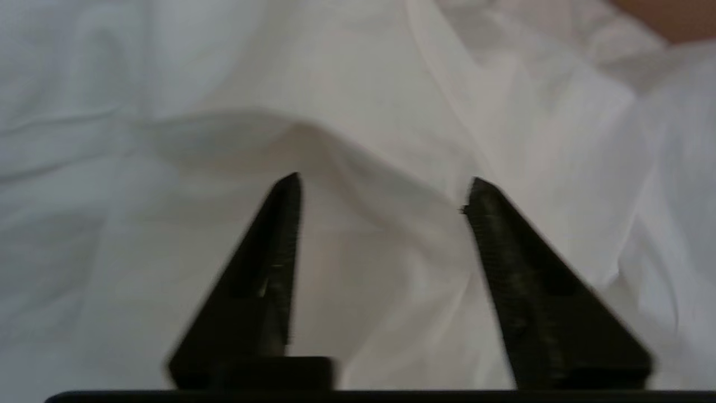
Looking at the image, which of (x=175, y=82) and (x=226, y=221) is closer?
(x=175, y=82)

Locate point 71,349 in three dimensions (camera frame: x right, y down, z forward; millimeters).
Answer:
(-122, 62, 152)

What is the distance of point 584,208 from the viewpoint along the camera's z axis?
0.194 meters

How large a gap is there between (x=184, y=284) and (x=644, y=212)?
260 mm

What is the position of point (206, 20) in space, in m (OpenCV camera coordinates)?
(-0.049, -0.059, 0.115)

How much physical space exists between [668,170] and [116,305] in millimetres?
340

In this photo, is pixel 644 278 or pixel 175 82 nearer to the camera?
pixel 175 82

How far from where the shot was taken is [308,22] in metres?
0.119

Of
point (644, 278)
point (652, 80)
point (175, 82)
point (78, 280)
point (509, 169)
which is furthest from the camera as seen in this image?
point (652, 80)

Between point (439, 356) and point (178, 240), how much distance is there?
145 millimetres

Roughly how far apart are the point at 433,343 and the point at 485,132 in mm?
112

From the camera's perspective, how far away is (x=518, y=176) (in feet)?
0.563

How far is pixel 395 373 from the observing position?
0.614 ft

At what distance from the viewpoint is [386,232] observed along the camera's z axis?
17.2 cm

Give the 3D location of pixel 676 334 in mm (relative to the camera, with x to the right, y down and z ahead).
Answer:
(179, 74, 202)

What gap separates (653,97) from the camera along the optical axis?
0.283 m

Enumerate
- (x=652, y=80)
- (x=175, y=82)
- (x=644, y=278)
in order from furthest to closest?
(x=652, y=80), (x=644, y=278), (x=175, y=82)

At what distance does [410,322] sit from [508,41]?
16.1 cm

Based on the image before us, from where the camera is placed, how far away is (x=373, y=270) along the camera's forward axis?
0.563 ft

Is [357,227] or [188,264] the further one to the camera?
[357,227]

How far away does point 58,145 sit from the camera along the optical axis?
116 mm

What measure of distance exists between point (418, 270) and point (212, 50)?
0.128 metres

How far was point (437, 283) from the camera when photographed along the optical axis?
18.3 centimetres
